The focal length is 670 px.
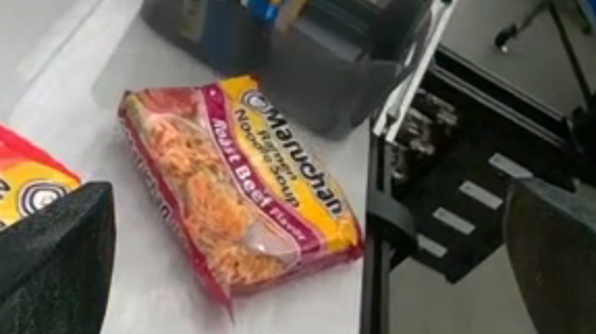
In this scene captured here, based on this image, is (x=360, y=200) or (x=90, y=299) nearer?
(x=90, y=299)

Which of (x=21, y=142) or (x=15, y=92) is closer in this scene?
(x=21, y=142)

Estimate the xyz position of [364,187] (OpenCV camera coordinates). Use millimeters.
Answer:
(45, 14, 476)

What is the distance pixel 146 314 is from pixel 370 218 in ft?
0.620

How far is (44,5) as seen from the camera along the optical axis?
43.0 centimetres

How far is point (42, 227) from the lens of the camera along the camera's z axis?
3.34 inches

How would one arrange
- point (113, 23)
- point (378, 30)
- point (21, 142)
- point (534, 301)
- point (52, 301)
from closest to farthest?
point (52, 301)
point (534, 301)
point (21, 142)
point (113, 23)
point (378, 30)

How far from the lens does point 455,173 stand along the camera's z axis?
2.285 feet

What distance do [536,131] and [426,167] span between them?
4.39 inches

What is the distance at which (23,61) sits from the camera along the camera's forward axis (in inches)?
15.21

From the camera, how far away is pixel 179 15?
0.473 metres

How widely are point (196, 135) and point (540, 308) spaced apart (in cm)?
28.2

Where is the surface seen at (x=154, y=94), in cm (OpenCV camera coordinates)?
(-8.1, -4.1, 37.1)

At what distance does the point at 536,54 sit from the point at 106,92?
3.403m

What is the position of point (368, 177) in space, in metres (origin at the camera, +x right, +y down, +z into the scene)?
(0.049, 0.006, 0.487)

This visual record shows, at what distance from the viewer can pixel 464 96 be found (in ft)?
2.148

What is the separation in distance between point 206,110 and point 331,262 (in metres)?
0.110

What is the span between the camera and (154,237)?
352mm

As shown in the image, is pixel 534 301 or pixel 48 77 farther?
pixel 48 77

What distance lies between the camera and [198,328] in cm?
33.0

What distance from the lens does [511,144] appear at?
0.674 meters

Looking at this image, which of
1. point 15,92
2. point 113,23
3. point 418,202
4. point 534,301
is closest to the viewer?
point 534,301

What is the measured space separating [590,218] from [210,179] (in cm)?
27.2
